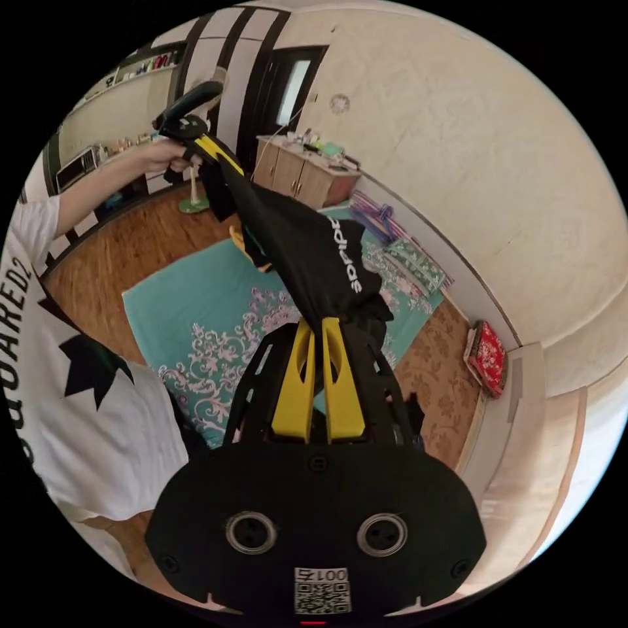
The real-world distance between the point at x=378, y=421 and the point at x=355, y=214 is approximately 198.3 cm.
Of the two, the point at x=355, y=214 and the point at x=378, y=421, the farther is the point at x=355, y=214.
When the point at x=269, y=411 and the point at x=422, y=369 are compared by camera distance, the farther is the point at x=422, y=369.
